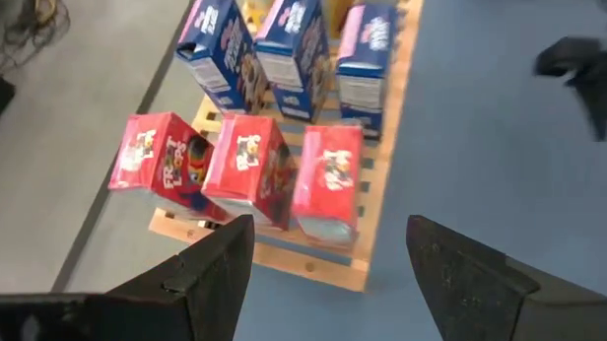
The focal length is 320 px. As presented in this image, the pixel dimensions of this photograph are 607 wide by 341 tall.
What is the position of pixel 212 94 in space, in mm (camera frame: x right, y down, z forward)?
(-100, -84, 351)

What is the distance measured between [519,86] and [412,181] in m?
0.247

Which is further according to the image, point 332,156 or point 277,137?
point 277,137

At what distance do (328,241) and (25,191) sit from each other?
2154 millimetres

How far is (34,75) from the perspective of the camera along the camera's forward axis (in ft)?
6.917

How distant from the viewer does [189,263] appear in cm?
7.0

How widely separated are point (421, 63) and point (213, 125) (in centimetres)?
39.4

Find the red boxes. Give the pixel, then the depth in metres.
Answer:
[250, 174], 0.237 metres

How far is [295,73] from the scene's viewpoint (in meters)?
0.298

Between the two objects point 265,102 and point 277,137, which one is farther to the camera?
point 265,102

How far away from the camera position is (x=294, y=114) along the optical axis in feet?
1.227

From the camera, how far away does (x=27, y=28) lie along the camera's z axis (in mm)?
2317

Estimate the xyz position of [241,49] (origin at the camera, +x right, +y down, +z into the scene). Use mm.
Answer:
(-66, -129, 341)

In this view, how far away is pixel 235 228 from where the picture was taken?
92 mm

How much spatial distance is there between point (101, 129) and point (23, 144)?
21.60 inches

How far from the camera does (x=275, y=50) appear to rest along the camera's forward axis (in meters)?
0.277

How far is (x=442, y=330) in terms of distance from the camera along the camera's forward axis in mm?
86

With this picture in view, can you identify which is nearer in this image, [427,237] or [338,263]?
[427,237]
